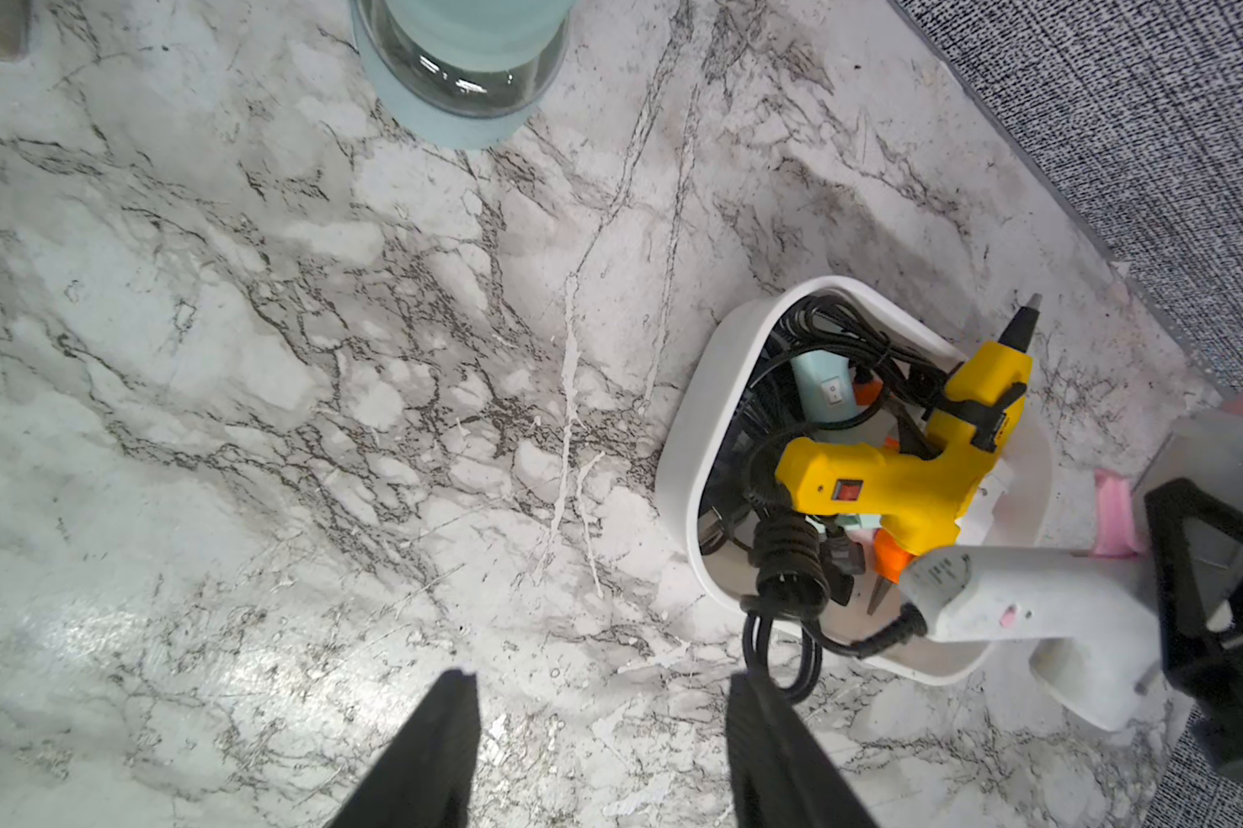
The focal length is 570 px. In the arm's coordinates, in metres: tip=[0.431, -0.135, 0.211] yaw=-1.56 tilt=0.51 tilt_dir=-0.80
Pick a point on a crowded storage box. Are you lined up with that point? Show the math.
Crowded storage box: pixel (679, 437)
Going straight down, the gripper lands at: (443, 436)
Error right in the picture ≈ 0.121 m
Error up in the picture ≈ -0.007 m
Picture right, in the arm's axes = (cos(yaw), sin(yaw)) = (cos(-1.56), sin(-1.56)) = (0.011, -1.000)
Picture up, in the arm's axes = (-sin(yaw), cos(yaw)) = (1.000, 0.011)
Move = error right * picture right + error up * picture up = 0.121 * (0.011, -1.000) + (-0.007) * (1.000, 0.011) = (-0.006, -0.121) m
Goal = tip + move = (0.431, -0.135) + (-0.006, -0.121) = (0.425, -0.256) m
Distance to move = sqrt((-0.006)^2 + (-0.121)^2) = 0.121 m
Lined up (within 0.02 m)? 0.121 >= 0.02, so no
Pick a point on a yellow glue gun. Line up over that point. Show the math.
Yellow glue gun: pixel (895, 482)
Going straight down, the gripper lands at: (443, 436)
Error right in the picture ≈ 0.185 m
Error up in the picture ≈ -0.016 m
Picture right, in the arm's axes = (cos(yaw), sin(yaw)) = (cos(-1.56), sin(-1.56)) = (0.011, -1.000)
Picture up, in the arm's axes = (-sin(yaw), cos(yaw)) = (1.000, 0.011)
Move = error right * picture right + error up * picture up = 0.185 * (0.011, -1.000) + (-0.016) * (1.000, 0.011) = (-0.014, -0.185) m
Goal = tip + move = (0.431, -0.135) + (-0.014, -0.185) = (0.417, -0.320) m
Distance to move = sqrt((-0.014)^2 + (-0.185)^2) = 0.186 m
Lined up before moving (within 0.02 m)? 0.186 >= 0.02, so no
